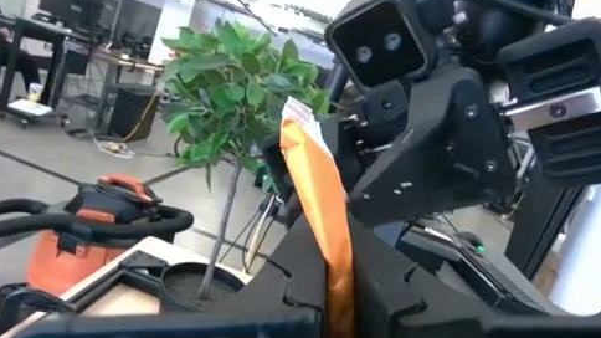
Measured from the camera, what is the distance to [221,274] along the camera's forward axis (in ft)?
1.88

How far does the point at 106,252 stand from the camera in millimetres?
1530

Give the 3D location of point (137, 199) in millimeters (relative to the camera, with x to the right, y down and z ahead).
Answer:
(-654, 122, 1607)

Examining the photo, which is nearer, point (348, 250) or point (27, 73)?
point (348, 250)

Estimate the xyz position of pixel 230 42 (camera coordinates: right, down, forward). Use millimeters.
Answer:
(-74, -134, 423)

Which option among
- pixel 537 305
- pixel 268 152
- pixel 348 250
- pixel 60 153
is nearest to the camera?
pixel 348 250

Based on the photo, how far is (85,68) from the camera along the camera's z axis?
13.424 ft

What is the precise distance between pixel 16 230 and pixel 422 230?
55.74 inches

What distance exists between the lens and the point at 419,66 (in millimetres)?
204

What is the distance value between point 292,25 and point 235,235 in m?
2.80

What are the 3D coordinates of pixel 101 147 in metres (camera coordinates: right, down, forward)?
(-1.922, -0.210, 3.849)

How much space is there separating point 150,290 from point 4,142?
332.5 centimetres

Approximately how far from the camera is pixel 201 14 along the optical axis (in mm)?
4630

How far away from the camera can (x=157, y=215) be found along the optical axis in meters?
1.64

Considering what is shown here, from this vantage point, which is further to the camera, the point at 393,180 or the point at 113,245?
the point at 113,245

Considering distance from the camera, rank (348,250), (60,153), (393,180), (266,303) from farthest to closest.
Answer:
(60,153) > (393,180) > (348,250) > (266,303)

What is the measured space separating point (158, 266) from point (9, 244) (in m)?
1.81

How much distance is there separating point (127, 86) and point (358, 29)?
14.272 ft

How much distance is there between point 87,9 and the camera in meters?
3.66

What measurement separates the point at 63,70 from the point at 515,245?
14.324ft

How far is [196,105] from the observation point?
17.53 inches

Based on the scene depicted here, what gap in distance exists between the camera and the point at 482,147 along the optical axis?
0.561ft

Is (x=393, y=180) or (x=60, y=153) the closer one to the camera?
(x=393, y=180)
